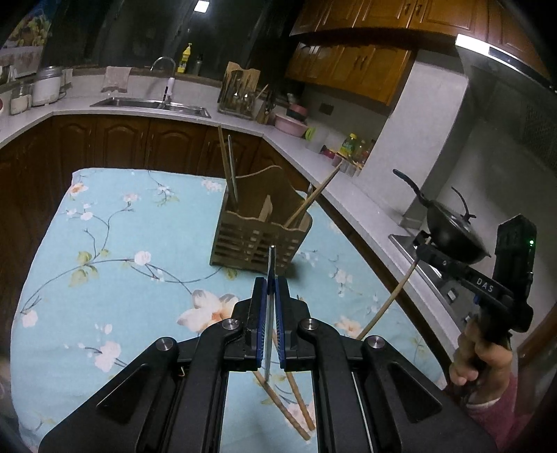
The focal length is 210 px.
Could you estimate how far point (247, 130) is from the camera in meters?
1.25

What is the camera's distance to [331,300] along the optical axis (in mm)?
408

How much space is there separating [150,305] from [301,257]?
33.3 cm

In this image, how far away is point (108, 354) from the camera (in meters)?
0.18

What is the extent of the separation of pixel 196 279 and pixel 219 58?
1.85 metres

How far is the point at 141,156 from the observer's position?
1.08m

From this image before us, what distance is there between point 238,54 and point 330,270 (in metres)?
1.87

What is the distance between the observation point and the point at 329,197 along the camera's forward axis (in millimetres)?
768

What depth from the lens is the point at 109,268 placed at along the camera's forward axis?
0.27m

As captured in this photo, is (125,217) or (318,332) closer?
(318,332)

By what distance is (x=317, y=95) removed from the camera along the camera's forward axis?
64.72 inches

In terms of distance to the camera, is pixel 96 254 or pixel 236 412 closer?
pixel 236 412

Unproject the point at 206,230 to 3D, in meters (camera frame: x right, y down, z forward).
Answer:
(-0.130, 0.003, 0.442)

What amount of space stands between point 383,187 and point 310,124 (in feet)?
3.66

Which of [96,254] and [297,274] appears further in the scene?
[297,274]

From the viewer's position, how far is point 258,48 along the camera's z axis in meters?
1.40

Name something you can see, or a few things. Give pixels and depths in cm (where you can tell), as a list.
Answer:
- wooden holder (259, 223): 33.2 cm
- metal chopstick (269, 314)
- floral cloth (104, 244): 30.3 cm

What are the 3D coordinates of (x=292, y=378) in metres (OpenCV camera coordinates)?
(0.035, 0.211, 0.248)
